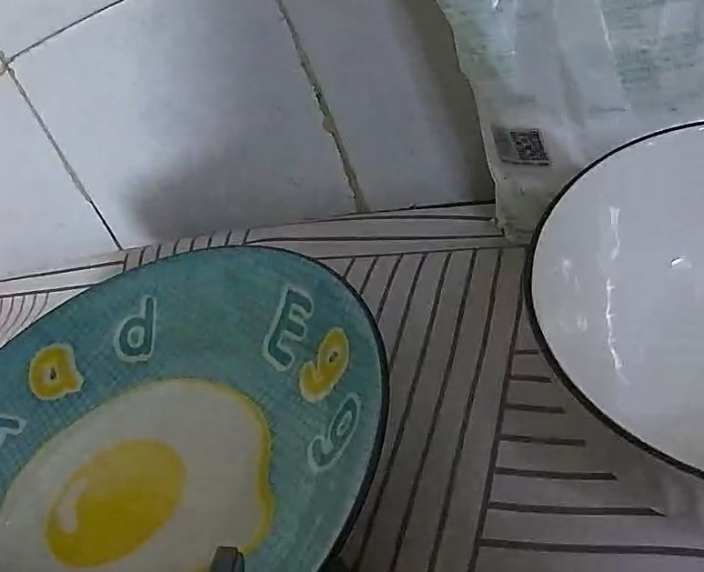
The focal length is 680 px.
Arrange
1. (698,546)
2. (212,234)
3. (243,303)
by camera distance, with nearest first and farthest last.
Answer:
1. (698,546)
2. (243,303)
3. (212,234)

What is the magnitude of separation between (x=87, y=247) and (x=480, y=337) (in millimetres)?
260

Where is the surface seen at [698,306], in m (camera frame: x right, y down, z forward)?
(0.091, 0.002, 0.162)

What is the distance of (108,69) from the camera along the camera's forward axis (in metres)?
0.299

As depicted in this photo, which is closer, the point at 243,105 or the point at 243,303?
the point at 243,303

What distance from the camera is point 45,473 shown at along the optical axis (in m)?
0.209

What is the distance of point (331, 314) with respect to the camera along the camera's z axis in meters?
0.188

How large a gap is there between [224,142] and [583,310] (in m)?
0.211

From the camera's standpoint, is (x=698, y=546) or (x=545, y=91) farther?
(x=545, y=91)

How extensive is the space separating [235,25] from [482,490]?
0.210 m

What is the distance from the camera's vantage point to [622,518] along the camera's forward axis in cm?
15.4

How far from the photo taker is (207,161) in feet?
1.060

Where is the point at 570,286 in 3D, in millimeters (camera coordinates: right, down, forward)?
(51, -1, 152)

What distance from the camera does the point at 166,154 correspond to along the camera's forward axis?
1.071ft

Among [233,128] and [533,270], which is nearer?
[533,270]

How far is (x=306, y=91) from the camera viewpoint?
0.286 metres

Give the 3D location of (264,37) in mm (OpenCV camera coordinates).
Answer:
(-34, -107, 274)

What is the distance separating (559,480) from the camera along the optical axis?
169 millimetres

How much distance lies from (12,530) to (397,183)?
0.214m

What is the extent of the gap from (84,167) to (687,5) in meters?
0.296

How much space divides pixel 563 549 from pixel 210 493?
0.320 feet

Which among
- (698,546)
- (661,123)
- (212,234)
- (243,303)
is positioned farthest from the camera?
(212,234)

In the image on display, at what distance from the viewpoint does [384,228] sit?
0.289 m
